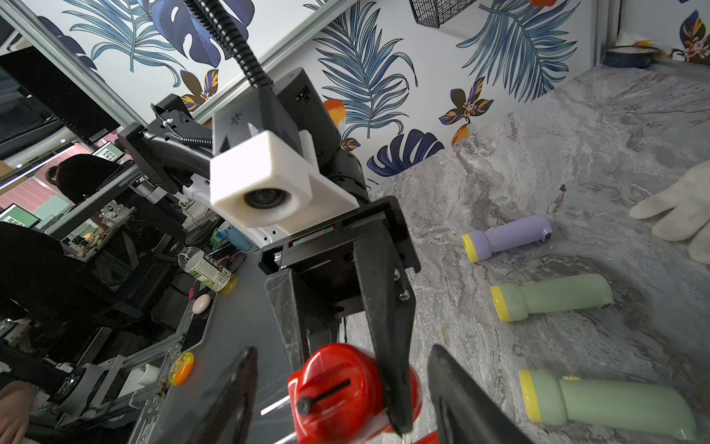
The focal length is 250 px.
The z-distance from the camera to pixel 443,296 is 43.2 cm.
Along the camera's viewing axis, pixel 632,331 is 30.3 cm out.
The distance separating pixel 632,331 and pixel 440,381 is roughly 36.1 cm.
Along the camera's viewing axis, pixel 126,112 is 55.9 cm out.
